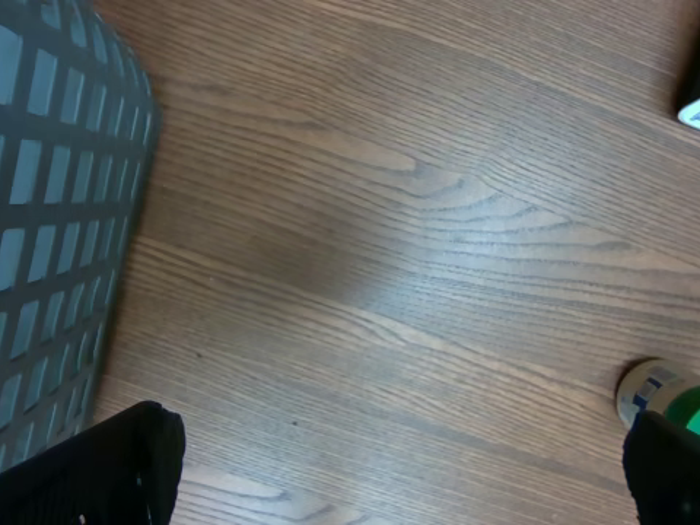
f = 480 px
**Looking at the gripper, is the grey basket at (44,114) off to its left or its right?**
left

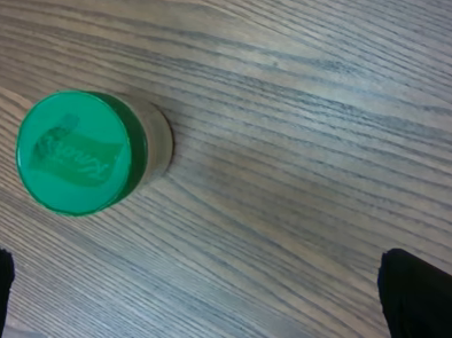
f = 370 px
**Looking at the gripper, is the green lid off to its left or its right?**
left

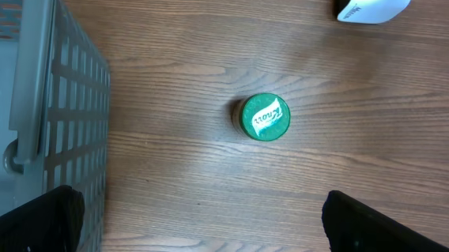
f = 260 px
**Looking at the gripper, is the basket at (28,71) off to its left or its right?**
left

